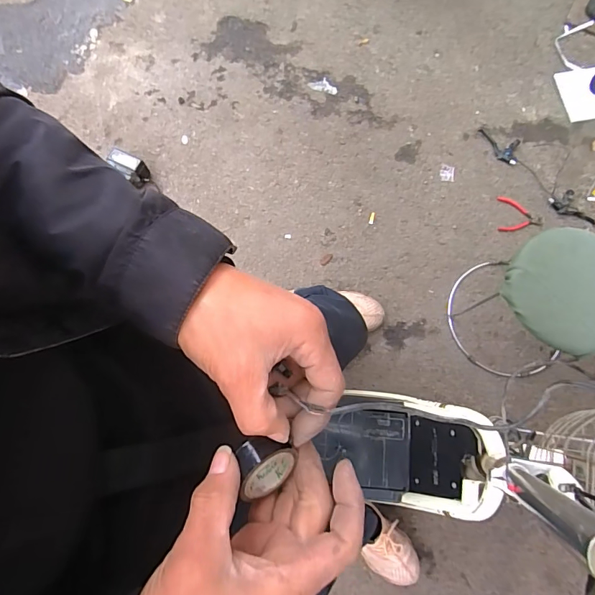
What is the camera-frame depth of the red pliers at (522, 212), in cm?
132.2
